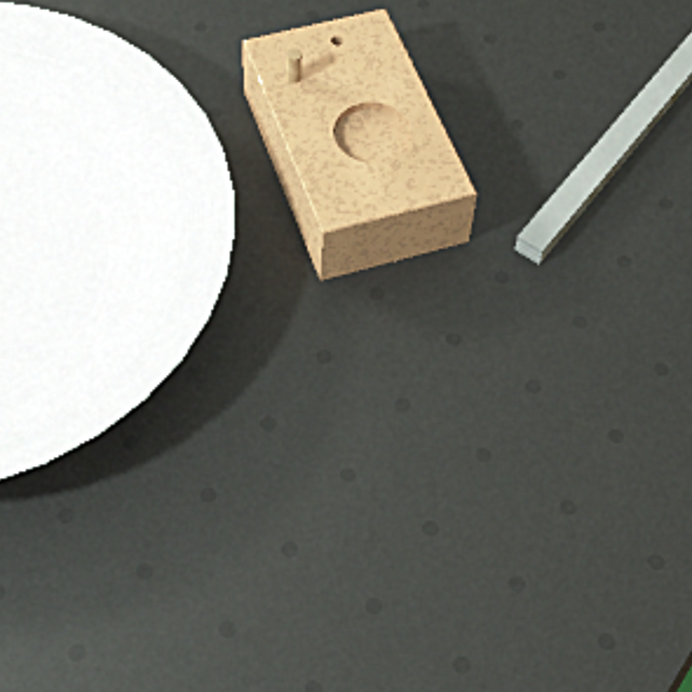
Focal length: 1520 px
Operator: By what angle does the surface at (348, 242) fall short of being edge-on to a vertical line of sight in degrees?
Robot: 0°
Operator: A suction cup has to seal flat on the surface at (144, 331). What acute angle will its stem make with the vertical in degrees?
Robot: 32°
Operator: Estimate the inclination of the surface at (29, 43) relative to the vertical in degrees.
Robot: 58°
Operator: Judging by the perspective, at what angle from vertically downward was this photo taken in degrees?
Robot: 32°
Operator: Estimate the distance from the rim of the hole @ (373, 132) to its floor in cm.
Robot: 0.3 cm
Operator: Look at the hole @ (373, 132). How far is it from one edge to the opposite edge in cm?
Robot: 2.4 cm
